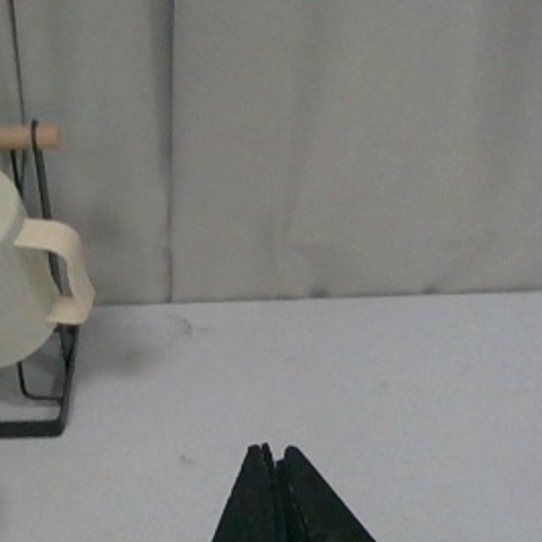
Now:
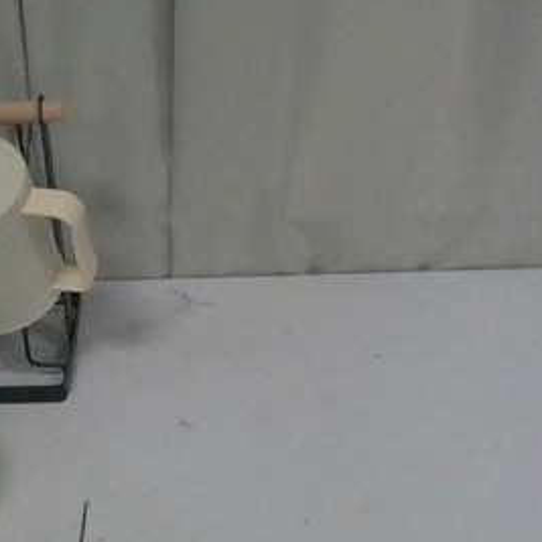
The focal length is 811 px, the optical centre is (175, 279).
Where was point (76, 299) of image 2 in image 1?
[72, 329]
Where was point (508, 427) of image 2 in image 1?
[523, 462]
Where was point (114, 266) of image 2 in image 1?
[112, 292]
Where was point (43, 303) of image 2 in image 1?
[38, 336]
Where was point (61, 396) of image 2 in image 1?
[58, 431]
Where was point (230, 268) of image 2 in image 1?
[232, 293]
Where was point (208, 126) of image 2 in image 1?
[208, 149]
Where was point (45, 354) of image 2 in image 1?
[41, 386]
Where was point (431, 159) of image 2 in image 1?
[439, 181]
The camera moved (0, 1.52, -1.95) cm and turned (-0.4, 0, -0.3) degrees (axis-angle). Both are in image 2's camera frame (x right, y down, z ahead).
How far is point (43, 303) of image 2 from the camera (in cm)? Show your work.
Match in image 1: (38, 336)
Lens distortion: small
With the camera's turn undone = (38, 336) rotated by (0.4, 0, 0.3) degrees = (38, 330)
Parallax in y = 330 − 303 = 27 px
Pixels from centre = 330 − 279 = 51 px
Depth = (focal length × move down − pixels from centre × move ahead) / parallax = (811 × 1.52 − 51 × (-1.95)) / 27 = (1232.72 − (-99.45)) / 27 = 1332.17 / 27 = 49.3 cm
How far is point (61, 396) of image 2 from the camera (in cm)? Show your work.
Match in image 1: (58, 431)
Lens distortion: small
With the camera's turn undone = (58, 431) rotated by (0.4, 0, 0.3) degrees = (57, 425)
Parallax in y = 425 − 396 = 29 px
Pixels from centre = 425 − 279 = 146 px
Depth = (focal length × move down − pixels from centre × move ahead) / parallax = (811 × 1.52 − 146 × (-1.95)) / 29 = (1232.72 − (-284.7)) / 29 = 1517.42 / 29 = 52.3 cm
